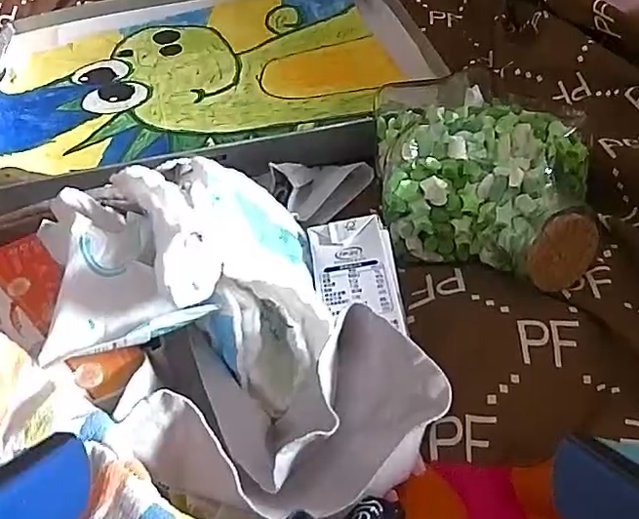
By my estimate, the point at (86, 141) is 20.7 in from the camera.
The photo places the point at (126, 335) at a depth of 11.5 in.
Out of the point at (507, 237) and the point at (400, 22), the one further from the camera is the point at (400, 22).
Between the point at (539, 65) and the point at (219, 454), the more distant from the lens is the point at (539, 65).
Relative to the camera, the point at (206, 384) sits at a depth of 12.0 in.
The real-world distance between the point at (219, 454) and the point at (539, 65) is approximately 16.0 in.
